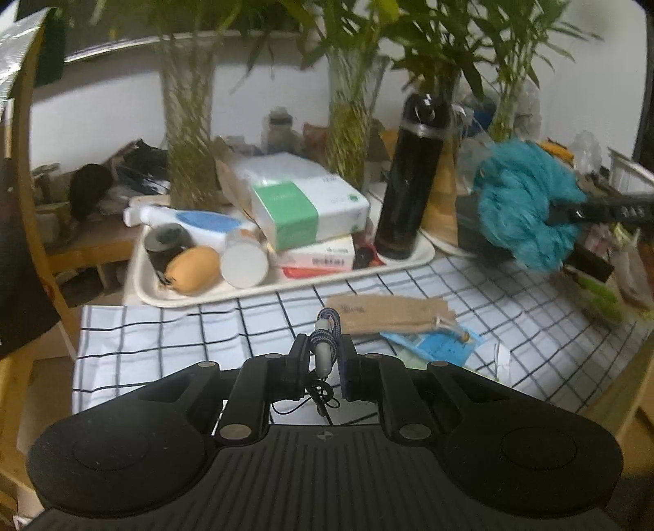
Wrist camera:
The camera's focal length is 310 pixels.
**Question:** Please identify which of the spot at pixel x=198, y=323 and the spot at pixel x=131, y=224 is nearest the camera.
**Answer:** The spot at pixel x=198, y=323, by the look of it.

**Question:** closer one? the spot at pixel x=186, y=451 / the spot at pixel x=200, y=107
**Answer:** The spot at pixel x=186, y=451 is closer.

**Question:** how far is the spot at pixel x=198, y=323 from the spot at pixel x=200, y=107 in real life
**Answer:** 30.0cm or so.

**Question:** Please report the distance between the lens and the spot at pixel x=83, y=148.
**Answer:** Around 67.3cm.

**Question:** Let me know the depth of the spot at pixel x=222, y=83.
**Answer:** Its depth is about 76.2cm.

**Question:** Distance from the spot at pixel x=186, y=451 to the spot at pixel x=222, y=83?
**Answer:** It comes to 98.6cm.

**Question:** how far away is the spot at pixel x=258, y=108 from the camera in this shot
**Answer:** The depth is 85.2cm.

